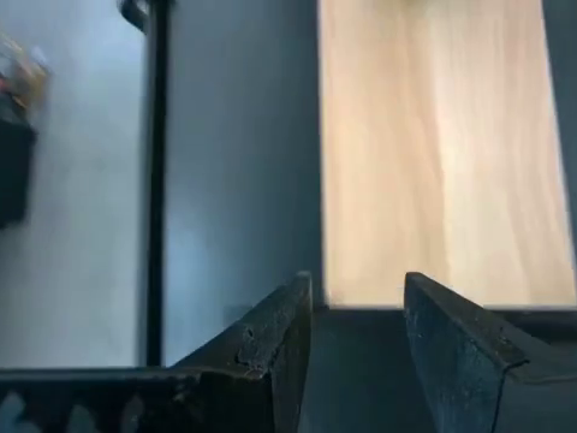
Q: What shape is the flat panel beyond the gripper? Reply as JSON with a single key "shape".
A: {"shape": "rectangular"}
Q: Report the depth value at the surface at 333,369.
A: 38.7 cm
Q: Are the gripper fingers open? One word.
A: Yes
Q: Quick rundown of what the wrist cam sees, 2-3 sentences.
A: Two dark gripper fingers are at the bottom, with a light wood-grain panel on a dark surface beyond them. A thin black bar runs up the left side, with a pale grey area past it. Some blurry items, one of them black, are at the far left edge.
Q: When you look at this picture and think about how far things are from the camera, which would you say is nearer, the surface at 54,300 or the spot at 440,143?
A: the spot at 440,143
